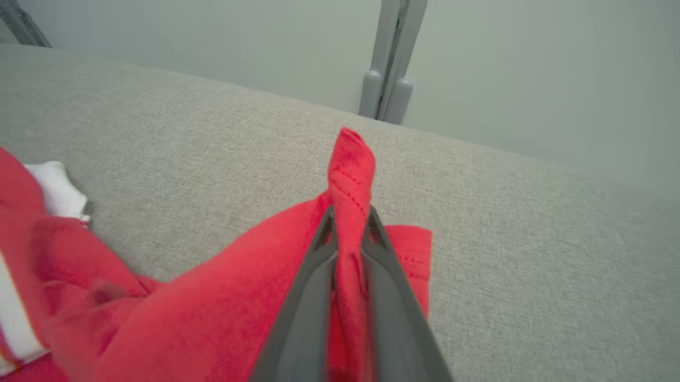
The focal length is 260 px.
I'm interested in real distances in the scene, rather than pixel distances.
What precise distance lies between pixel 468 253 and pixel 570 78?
1.693 ft

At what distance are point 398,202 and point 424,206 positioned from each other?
2.2cm

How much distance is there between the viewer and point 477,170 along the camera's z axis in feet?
0.862

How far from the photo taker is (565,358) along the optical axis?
159mm

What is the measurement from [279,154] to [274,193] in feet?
0.155

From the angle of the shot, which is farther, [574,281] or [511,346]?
[574,281]

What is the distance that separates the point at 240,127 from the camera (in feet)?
0.856

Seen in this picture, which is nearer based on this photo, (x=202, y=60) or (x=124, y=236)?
(x=124, y=236)

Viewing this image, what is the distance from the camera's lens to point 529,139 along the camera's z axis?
0.599 meters

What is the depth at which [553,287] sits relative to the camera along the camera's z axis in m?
0.188

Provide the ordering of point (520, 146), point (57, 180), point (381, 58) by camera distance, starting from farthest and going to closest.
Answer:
point (520, 146), point (381, 58), point (57, 180)

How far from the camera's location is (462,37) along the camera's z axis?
1.591 ft

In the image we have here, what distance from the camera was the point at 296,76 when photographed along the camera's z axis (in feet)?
2.057

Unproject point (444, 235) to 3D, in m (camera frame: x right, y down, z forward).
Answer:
(0.082, 0.035, 0.204)

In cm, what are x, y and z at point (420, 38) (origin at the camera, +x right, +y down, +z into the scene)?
(15.8, -29.7, 50.7)

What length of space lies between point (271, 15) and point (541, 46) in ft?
1.710

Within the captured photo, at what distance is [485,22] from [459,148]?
0.336 m

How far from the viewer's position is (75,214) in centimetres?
17.2

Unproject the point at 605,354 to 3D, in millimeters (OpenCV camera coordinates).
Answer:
(176, 109, 163)

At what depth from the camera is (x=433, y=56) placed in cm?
52.4

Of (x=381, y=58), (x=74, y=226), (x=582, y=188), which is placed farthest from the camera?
(x=381, y=58)

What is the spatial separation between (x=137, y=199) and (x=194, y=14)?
57.2cm

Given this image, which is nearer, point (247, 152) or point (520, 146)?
point (247, 152)
